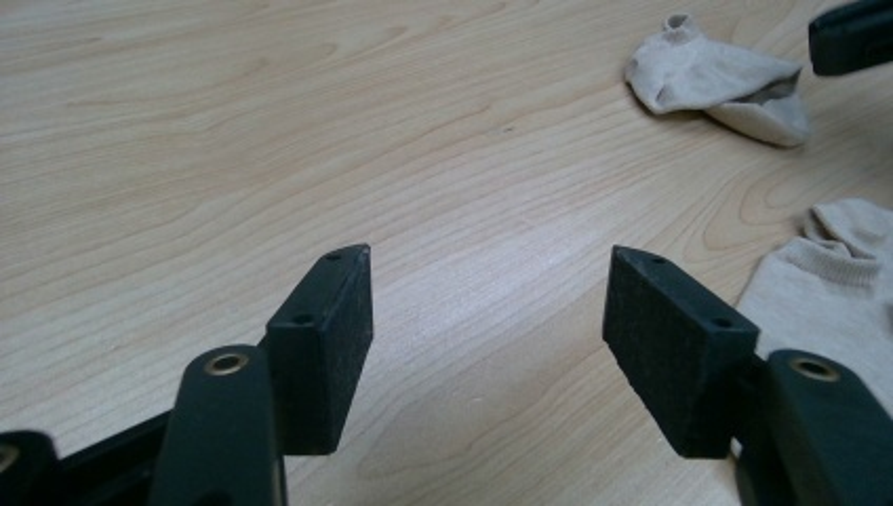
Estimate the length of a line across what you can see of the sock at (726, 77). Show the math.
Real size ≈ 9.8 cm
Edges: (634, 54), (797, 96)
Size in the image = sqrt((797 - 634)^2 + (96 - 54)^2) = 168 px
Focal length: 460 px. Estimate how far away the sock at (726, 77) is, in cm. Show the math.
Depth = focal length * real size / size in the image = 460 * 9.8 / 168 = 26.8 cm
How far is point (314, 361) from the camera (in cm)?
7.1
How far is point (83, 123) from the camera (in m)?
0.221
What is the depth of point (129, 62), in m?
0.252
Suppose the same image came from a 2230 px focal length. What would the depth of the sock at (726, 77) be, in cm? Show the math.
Depth = focal length * real size / size in the image = 2230 * 9.8 / 168 = 130.1 cm
